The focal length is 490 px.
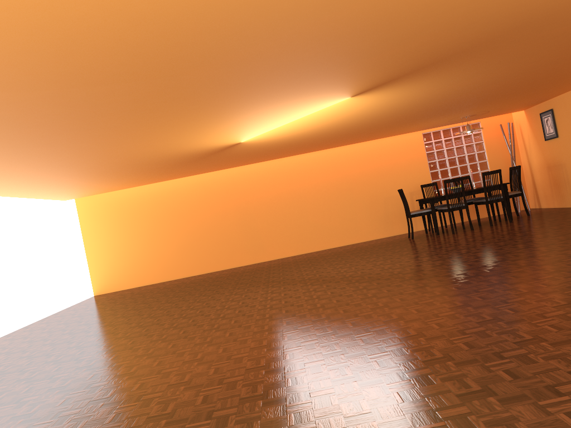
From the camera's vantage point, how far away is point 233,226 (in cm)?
884

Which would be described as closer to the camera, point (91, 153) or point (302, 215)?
point (91, 153)

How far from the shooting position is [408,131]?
27.1 ft

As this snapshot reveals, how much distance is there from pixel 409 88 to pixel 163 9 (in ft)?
10.3

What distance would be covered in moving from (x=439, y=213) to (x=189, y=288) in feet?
12.9

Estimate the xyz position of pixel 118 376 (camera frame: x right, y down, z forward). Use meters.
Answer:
(-1.02, 0.99, 3.02)

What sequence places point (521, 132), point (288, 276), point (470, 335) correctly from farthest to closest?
point (521, 132) > point (288, 276) > point (470, 335)

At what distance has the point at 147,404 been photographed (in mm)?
2389

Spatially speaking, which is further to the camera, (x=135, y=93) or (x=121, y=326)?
(x=121, y=326)

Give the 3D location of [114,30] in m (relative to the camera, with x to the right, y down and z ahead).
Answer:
(-0.76, -0.81, 2.18)

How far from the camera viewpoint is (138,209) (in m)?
8.81

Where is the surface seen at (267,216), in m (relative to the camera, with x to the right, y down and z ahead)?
(-0.32, 0.04, 8.85)

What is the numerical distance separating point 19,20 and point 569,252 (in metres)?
4.16

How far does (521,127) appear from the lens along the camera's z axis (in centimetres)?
871

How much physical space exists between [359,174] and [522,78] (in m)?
3.80

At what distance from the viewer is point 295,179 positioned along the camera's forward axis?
29.1ft

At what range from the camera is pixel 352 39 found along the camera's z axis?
2.94 metres

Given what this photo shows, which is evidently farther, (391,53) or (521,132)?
(521,132)

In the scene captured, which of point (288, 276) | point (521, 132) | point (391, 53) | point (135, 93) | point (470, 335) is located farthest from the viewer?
point (521, 132)

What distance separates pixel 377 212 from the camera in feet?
29.1

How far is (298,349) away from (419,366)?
2.75ft

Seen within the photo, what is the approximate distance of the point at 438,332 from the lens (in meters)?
2.61

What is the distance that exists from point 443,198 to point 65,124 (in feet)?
18.4
